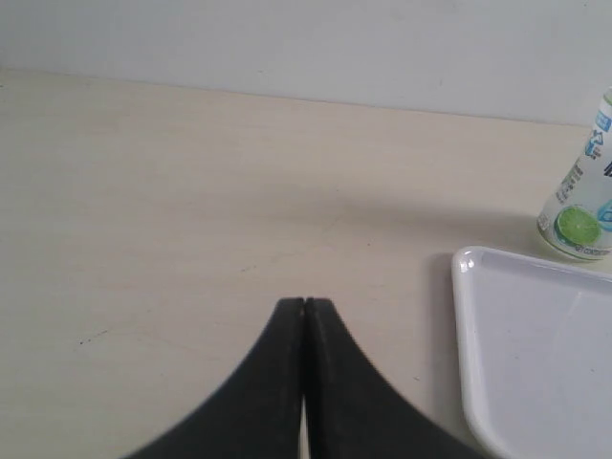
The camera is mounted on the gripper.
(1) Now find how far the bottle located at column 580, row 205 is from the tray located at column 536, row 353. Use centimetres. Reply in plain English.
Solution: The estimated distance from the bottle located at column 580, row 205 to the tray located at column 536, row 353 is 14.6 centimetres.
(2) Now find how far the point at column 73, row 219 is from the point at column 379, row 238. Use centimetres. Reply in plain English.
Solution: The estimated distance from the point at column 73, row 219 to the point at column 379, row 238 is 26.6 centimetres.
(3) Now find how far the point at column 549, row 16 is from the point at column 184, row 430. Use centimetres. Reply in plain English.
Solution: The estimated distance from the point at column 549, row 16 to the point at column 184, row 430 is 66.1 centimetres.
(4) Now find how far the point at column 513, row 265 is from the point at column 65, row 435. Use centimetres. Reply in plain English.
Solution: The estimated distance from the point at column 513, row 265 to the point at column 65, row 435 is 34.7 centimetres.
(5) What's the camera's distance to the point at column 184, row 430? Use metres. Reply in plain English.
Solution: From the viewpoint of this photo, the point at column 184, row 430 is 0.063 metres away.
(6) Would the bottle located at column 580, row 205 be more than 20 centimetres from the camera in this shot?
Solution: yes
